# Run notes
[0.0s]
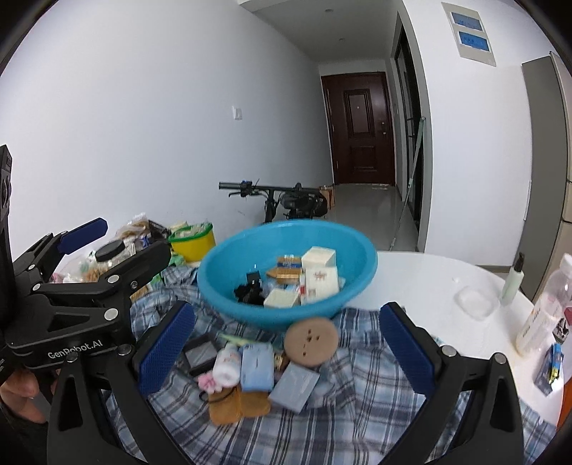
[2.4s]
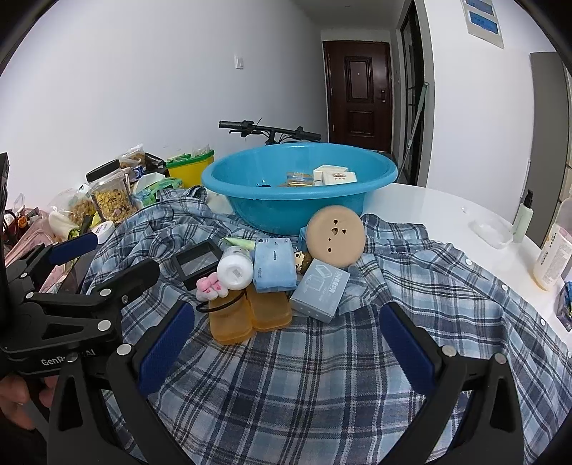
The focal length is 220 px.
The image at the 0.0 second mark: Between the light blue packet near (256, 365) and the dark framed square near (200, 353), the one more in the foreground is the light blue packet.
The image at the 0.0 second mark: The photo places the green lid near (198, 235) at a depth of 597 mm.
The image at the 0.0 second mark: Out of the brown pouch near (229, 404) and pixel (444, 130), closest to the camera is the brown pouch near (229, 404).
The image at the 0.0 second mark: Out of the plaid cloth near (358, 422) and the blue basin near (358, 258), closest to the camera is the plaid cloth.
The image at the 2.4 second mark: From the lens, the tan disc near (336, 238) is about 264 mm away.
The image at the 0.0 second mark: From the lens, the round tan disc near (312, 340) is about 288 mm away.
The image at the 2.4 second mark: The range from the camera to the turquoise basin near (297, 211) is 276 mm.
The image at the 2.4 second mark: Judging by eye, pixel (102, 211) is 365 mm from the camera.
